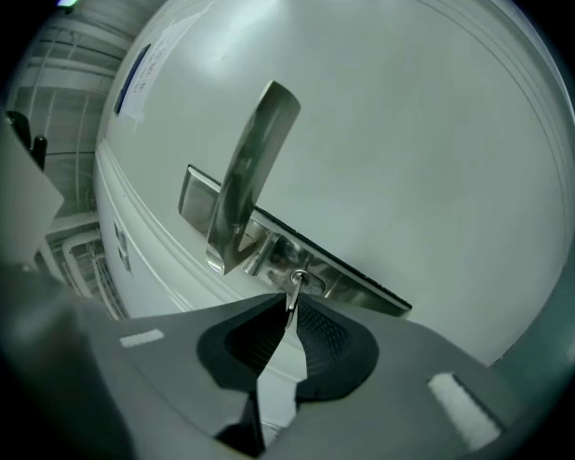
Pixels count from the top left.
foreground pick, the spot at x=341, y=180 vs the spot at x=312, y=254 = The spot at x=341, y=180.
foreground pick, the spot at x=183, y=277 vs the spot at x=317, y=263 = The spot at x=317, y=263.
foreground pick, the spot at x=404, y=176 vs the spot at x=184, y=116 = The spot at x=404, y=176.
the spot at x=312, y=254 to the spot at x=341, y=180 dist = 73 millimeters.
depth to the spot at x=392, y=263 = 119 millimeters.
